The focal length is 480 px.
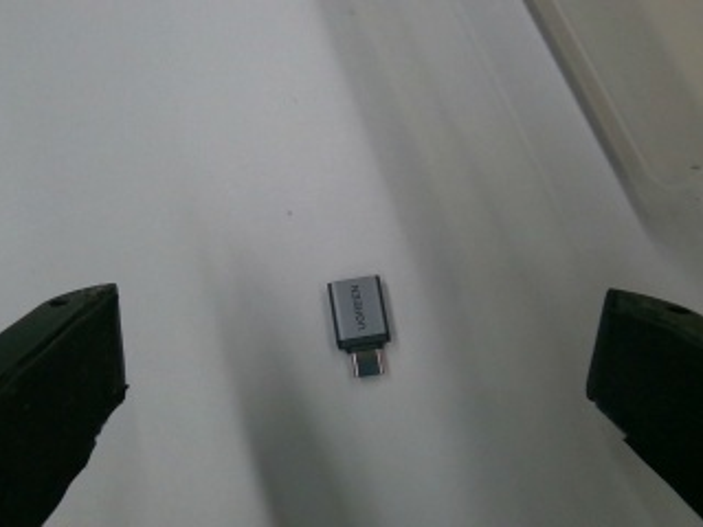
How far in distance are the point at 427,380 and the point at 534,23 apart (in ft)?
0.391

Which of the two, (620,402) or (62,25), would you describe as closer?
(620,402)

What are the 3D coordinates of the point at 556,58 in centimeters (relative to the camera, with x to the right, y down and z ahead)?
(6.4, -6.5, 15.6)

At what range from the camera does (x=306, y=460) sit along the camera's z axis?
12.6 cm

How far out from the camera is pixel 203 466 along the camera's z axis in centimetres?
12.6

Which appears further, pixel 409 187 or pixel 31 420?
pixel 409 187

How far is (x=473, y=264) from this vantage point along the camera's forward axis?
14.0 cm

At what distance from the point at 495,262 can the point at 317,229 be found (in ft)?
0.170

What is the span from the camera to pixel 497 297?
0.137m

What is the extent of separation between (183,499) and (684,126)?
17.9 centimetres

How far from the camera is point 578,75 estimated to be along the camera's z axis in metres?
0.155

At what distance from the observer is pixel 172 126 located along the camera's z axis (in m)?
0.150

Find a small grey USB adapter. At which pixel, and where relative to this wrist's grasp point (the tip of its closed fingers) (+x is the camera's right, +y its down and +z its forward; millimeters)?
(361, 321), offset (4, 9, 16)

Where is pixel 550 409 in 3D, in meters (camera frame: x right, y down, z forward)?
(0.052, 0.038, 0.130)

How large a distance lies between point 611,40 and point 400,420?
13.4 cm

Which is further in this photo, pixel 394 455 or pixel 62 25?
pixel 62 25

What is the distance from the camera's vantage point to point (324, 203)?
0.144 metres

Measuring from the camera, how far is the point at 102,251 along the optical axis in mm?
140
